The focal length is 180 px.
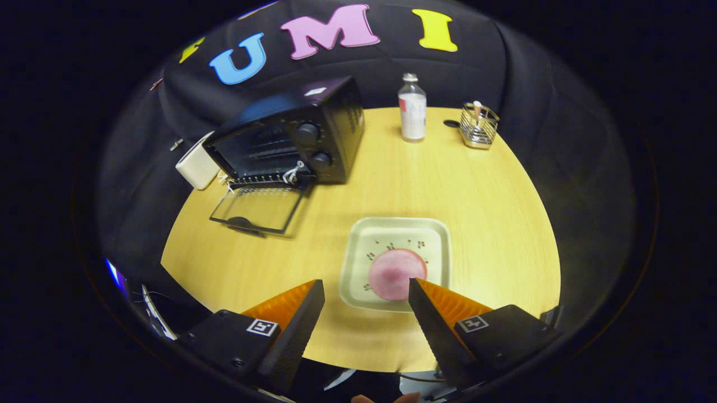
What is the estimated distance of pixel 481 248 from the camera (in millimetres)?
238

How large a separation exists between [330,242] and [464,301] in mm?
240

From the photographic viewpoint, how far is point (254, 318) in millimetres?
67

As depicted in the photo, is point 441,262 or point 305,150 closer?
point 441,262

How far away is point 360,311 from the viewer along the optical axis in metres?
0.22

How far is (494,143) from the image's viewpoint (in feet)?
1.23

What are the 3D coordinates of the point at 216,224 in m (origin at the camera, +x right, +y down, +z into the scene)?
(-0.413, 0.051, 0.391)

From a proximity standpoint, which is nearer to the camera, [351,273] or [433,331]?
[433,331]

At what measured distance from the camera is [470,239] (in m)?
0.25

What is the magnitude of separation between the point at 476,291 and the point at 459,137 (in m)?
0.42

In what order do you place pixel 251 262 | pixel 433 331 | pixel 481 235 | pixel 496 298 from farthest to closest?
pixel 251 262, pixel 481 235, pixel 496 298, pixel 433 331

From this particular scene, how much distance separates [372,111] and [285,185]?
46.0 centimetres

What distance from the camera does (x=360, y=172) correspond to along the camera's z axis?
390 millimetres

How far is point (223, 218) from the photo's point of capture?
0.39 meters

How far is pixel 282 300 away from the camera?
0.10 m

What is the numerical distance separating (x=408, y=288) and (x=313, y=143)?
283 mm

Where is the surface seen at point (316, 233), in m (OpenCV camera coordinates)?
(-0.084, 0.050, 0.315)

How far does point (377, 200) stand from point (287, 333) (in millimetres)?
290

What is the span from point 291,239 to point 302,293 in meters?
0.22

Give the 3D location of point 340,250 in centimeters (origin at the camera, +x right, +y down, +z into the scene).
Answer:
(-3.8, 7.6, 28.5)

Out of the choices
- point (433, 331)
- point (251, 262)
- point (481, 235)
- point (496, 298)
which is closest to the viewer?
point (433, 331)

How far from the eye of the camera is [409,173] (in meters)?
0.36

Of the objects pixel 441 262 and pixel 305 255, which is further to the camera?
pixel 305 255
